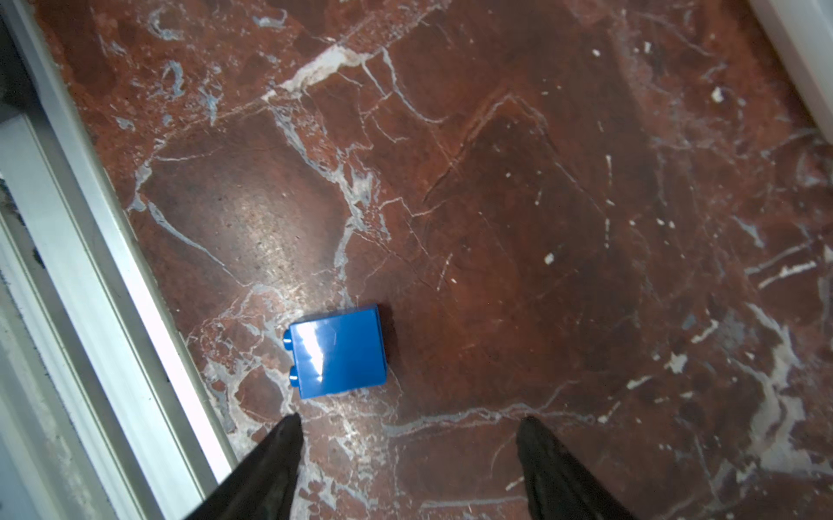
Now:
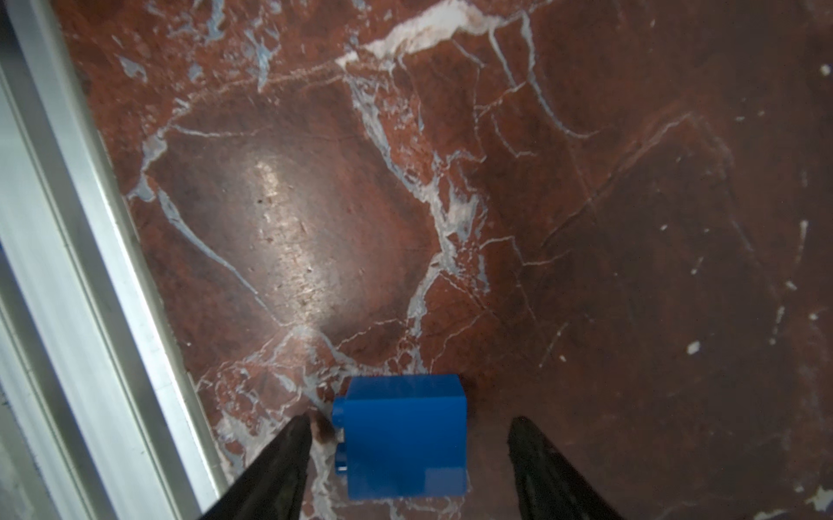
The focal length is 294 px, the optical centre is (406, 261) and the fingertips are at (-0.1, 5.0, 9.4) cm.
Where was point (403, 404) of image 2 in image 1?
[331, 322]
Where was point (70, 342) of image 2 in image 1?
[91, 319]
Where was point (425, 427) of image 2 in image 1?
[349, 336]
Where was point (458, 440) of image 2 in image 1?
[376, 343]
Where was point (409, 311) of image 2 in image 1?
[335, 262]
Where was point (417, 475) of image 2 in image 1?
[350, 374]
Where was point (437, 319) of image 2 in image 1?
[357, 264]
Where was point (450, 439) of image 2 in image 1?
[369, 342]
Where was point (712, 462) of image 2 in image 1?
[583, 345]
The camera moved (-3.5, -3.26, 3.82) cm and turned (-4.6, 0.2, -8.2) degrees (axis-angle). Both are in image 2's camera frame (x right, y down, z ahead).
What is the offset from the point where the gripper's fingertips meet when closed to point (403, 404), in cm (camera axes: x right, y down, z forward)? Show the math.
Same point in image 1: (331, 322)
Lens distortion: small
With the camera's turn undone = (331, 322) rotated by (4.6, -0.2, 8.2) degrees = (325, 287)
Disparity in y = 287 - 404 = -117 px
Pixels from centre = 287 - 261 = 26 px
Depth = (focal length * move down - pixels from centre * move ahead) / disparity = (294 * (-3.26) - 26 * 3.82) / (-117) = (-958.44 - 99.32) / (-117) = -1057.76 / (-117) = 9.0 cm
Right of the camera: about -0.1 cm
Down from the camera: about 4.1 cm
Offset = (right, down, depth) - fingertips = (-0.1, 4.1, 9.0) - (-0.1, 5.0, 9.4) = (0.0, -0.9, -0.4) cm
Between the fingers? yes
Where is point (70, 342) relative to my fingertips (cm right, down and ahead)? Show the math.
Same point in image 1: (91, 319)
Lens distortion: small
With the camera's turn undone = (91, 319) rotated by (4.6, -0.2, 8.2) degrees = (87, 250)
Disparity in y = 250 - 342 = -92 px
Pixels from centre = 250 - 261 = -11 px
Depth = (focal length * move down - pixels from centre * move ahead) / disparity = (294 * (-3.26) - (-11) * 3.82) / (-92) = (-958.44 - (-42.02)) / (-92) = -916.42 / (-92) = 10.0 cm
Right of the camera = (x - centre x) * depth / focal length = (70 - 406) * 10.0 / 294 = -11.4 cm
Down from the camera = (y - centre y) * depth / focal length = (342 - 261) * 10.0 / 294 = 2.8 cm
Offset = (right, down, depth) - fingertips = (-11.4, 2.8, 10.0) - (-0.1, 5.0, 9.4) = (-11.3, -2.2, 0.6) cm
Between the fingers? no
